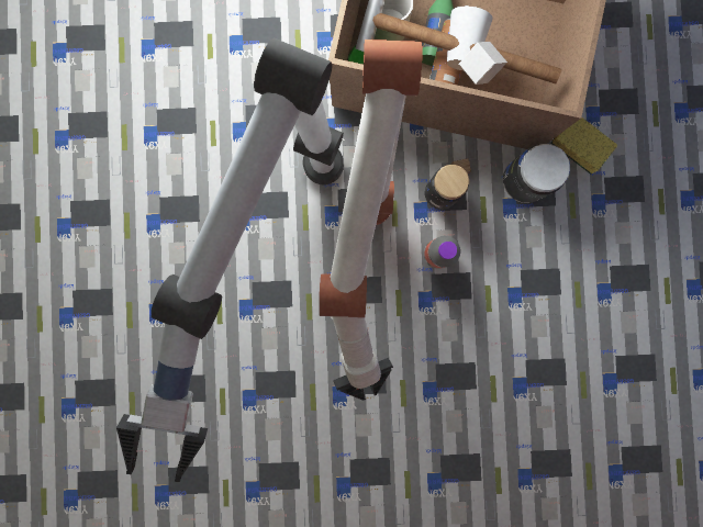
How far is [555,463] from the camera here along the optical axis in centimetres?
110.2

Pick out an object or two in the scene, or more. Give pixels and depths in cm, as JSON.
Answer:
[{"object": "bottle", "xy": [442, 251], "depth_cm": 100.2}, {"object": "hammer", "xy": [443, 41], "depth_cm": 98.1}, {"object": "jar", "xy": [536, 174], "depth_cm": 100.1}, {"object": "sponge", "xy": [586, 145], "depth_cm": 109.4}]

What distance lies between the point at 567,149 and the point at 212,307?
74.9 centimetres

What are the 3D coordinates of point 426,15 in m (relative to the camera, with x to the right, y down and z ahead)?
(0.145, -0.477, 1.134)

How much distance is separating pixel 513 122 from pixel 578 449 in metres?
0.615

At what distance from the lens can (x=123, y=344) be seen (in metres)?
1.110

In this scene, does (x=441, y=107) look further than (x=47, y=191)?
No

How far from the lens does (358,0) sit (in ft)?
3.594

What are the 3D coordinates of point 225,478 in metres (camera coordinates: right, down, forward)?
(-0.235, 0.401, 1.100)

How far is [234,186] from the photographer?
24.66 inches

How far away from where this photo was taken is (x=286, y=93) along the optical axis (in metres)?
0.588

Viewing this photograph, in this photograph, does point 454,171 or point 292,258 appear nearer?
point 454,171

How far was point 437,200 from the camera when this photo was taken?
1.037m

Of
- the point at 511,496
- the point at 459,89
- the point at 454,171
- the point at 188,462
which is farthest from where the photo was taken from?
the point at 511,496

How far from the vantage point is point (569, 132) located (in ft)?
3.592

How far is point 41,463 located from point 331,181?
0.756 meters

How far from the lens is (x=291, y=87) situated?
0.581m

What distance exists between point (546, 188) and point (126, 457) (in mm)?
762
